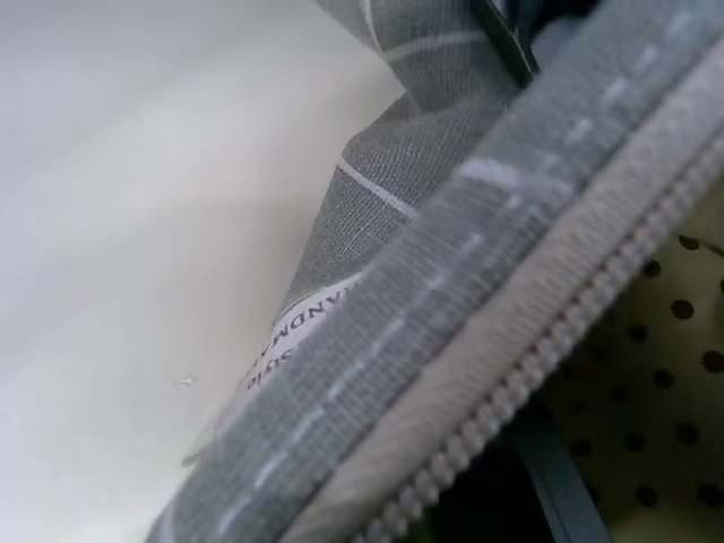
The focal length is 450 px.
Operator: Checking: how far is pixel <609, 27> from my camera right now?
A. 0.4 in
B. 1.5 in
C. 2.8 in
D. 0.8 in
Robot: B. 1.5 in
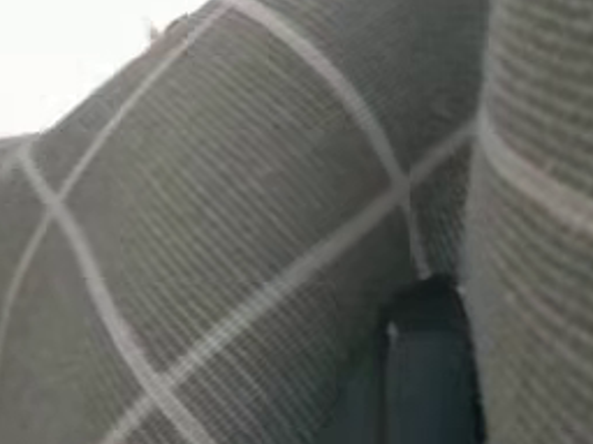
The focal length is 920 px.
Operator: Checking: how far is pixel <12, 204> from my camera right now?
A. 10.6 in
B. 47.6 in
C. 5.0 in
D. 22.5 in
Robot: C. 5.0 in
